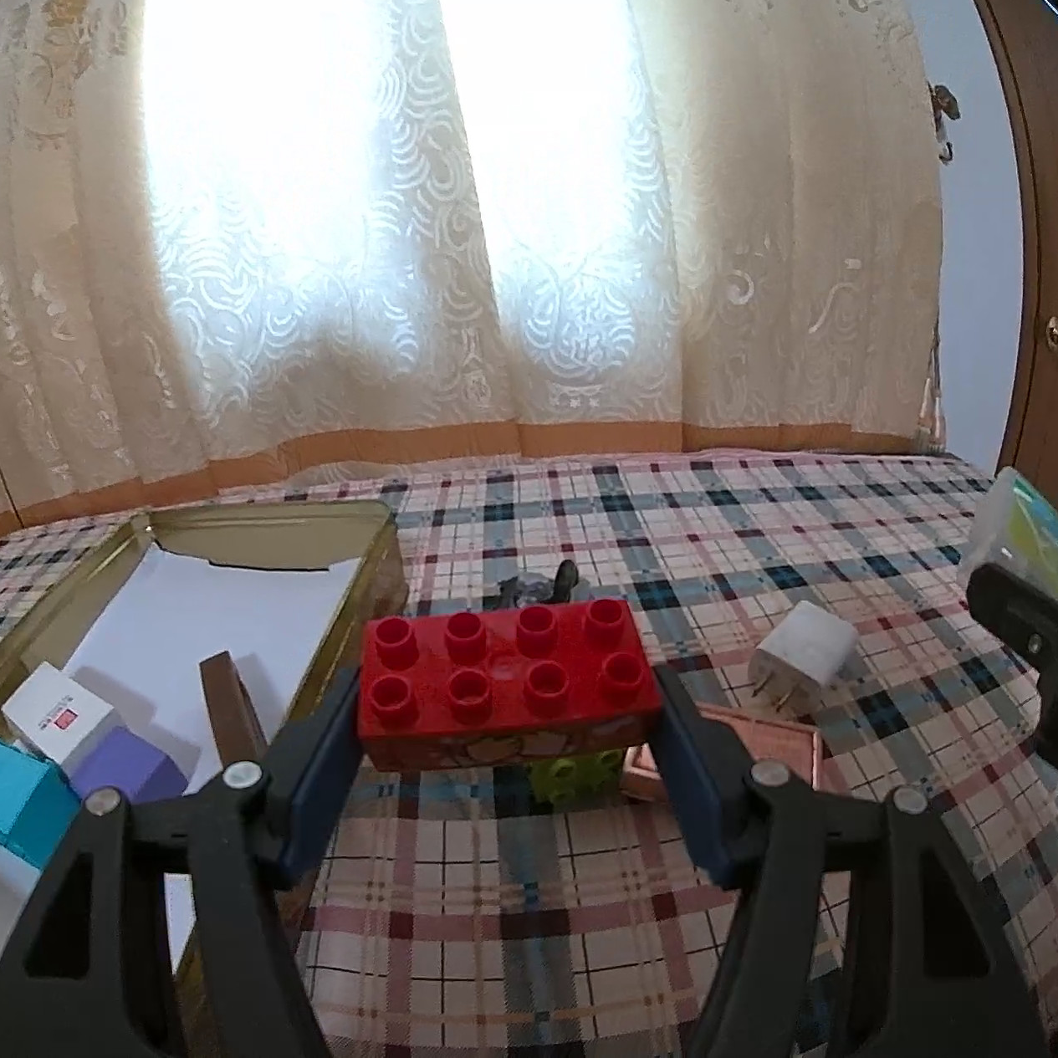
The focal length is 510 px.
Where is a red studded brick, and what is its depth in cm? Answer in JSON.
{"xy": [504, 670], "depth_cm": 10.3}
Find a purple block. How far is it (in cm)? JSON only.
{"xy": [128, 762], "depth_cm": 14.6}
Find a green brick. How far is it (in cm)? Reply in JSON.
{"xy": [575, 774], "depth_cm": 15.7}
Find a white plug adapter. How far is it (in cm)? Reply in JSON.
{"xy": [801, 653], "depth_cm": 19.0}
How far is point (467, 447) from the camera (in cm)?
42.5
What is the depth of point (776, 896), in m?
0.05
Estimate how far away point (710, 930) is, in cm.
11.5
